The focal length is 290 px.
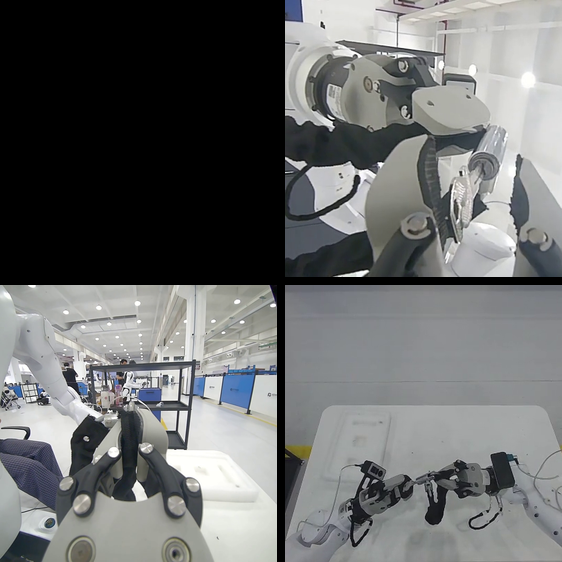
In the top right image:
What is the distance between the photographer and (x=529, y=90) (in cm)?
586.3

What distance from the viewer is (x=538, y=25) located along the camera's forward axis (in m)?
5.561

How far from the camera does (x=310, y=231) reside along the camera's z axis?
165.22 inches

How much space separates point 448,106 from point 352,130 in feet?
0.204

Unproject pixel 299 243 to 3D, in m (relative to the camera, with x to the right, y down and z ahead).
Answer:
(-1.690, 1.443, 4.182)

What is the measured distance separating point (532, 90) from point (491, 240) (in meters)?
5.904

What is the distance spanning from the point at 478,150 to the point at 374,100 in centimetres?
10.4

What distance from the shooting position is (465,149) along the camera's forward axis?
0.189 meters

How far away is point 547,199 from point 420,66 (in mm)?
151

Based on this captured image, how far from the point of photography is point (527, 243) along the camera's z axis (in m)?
0.081

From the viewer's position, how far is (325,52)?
0.282m

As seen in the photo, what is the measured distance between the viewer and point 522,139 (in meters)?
6.142

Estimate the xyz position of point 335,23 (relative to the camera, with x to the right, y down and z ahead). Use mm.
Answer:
(-1814, -2380, 6689)

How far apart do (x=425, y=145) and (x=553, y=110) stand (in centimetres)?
624.6

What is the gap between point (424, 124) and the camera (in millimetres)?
186

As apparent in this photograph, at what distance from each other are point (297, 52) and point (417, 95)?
0.154 metres

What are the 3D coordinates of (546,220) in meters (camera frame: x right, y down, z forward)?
(0.040, 0.026, 0.087)

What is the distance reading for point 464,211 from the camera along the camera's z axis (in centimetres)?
12.2
